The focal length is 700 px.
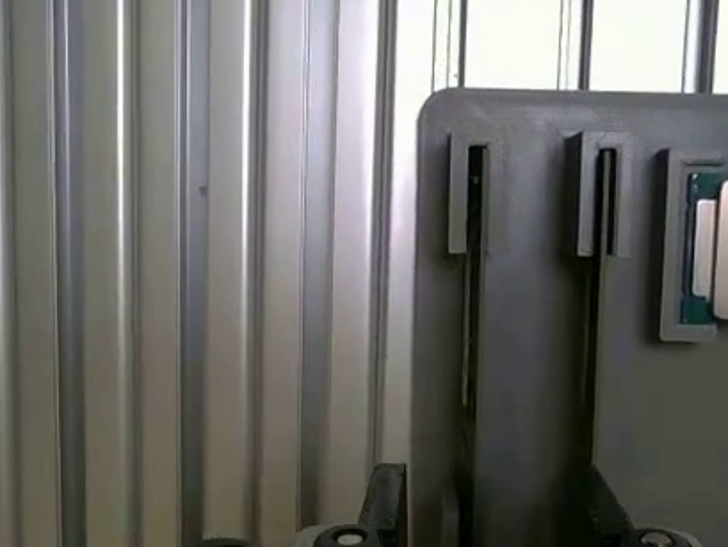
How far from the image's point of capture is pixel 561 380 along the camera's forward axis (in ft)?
0.710

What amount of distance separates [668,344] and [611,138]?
7.0 cm

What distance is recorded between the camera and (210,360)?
23.4 centimetres

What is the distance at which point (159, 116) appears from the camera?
23.1 cm

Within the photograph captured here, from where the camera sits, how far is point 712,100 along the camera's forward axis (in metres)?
0.206

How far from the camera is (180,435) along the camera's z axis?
237 mm

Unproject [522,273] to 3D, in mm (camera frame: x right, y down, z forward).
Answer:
(49, 0, 215)

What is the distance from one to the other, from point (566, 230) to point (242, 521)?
14.2cm

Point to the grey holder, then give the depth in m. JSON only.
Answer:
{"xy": [716, 439], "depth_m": 0.213}

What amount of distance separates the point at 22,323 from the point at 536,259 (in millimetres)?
168

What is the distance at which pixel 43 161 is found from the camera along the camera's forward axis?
23.5cm

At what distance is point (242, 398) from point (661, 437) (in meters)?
0.136

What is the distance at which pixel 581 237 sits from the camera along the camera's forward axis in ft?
0.629

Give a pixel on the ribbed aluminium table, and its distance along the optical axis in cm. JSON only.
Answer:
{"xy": [130, 296], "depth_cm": 23.6}

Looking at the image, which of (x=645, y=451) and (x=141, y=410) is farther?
(x=141, y=410)

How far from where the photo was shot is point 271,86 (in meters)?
0.227

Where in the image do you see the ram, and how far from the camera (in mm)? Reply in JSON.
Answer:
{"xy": [470, 385], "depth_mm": 219}

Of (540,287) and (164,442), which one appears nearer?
(540,287)

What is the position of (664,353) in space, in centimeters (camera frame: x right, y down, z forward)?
(9.5, 2.5, 21.2)
